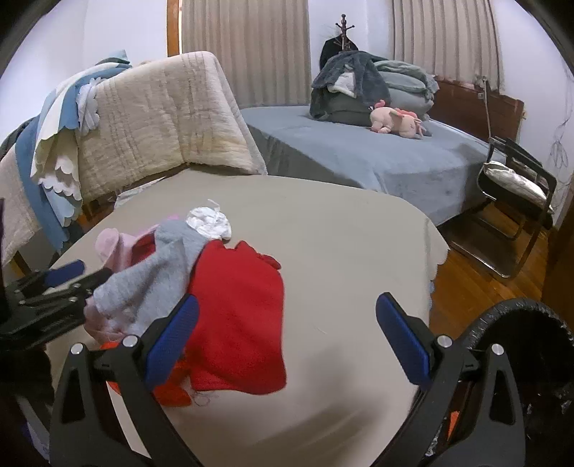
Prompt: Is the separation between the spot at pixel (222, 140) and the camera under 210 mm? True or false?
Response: false

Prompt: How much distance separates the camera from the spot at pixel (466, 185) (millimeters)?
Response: ~859 mm

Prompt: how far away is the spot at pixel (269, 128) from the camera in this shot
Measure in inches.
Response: ~42.9 in

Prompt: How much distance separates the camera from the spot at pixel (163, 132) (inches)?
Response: ~15.6 in

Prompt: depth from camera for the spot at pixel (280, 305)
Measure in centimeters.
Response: ~13.9 cm

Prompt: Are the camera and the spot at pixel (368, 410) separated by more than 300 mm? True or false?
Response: false

